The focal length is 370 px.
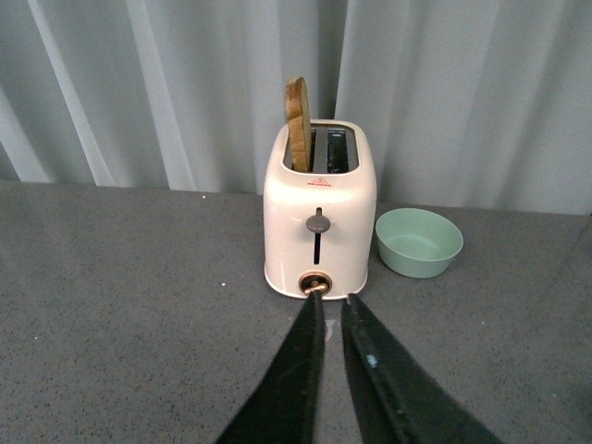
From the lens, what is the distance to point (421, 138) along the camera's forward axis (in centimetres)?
59.3

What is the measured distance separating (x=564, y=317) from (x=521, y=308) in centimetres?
5.0

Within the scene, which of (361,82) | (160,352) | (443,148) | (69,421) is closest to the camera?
(69,421)

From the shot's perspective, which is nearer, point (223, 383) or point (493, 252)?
point (223, 383)

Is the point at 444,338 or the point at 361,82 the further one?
the point at 361,82

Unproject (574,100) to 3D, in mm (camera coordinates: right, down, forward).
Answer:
(410, -186, 537)

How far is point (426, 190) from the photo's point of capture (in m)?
0.649

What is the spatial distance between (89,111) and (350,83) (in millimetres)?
429

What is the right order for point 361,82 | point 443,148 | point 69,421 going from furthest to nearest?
point 443,148, point 361,82, point 69,421

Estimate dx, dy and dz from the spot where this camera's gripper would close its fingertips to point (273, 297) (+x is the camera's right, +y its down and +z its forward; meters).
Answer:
(-0.038, 0.070, 0.380)

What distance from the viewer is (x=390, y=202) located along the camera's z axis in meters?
0.676

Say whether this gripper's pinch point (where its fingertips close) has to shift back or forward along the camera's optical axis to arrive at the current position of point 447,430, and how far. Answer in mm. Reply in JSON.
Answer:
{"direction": "back", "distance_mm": 45}

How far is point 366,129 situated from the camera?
1.948 feet

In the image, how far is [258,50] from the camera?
530mm

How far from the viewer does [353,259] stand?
42.7 centimetres

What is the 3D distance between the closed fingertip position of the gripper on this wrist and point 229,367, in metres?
0.329

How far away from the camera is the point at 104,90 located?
1.988ft

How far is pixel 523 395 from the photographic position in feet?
1.217

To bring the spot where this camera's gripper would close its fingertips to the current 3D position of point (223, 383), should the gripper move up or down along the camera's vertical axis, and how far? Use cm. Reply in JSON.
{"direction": "down", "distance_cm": 14.0}

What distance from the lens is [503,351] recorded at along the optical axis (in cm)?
41.4

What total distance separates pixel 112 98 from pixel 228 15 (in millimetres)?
249

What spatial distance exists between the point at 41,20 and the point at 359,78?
0.464m

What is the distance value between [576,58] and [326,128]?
35.6 centimetres

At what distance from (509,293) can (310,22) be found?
1.507ft

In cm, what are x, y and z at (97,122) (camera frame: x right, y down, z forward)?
(-33.9, -17.9, 62.6)

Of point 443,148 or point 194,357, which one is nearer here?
point 194,357

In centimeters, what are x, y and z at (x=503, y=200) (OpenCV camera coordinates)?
(36.8, -4.8, 64.9)
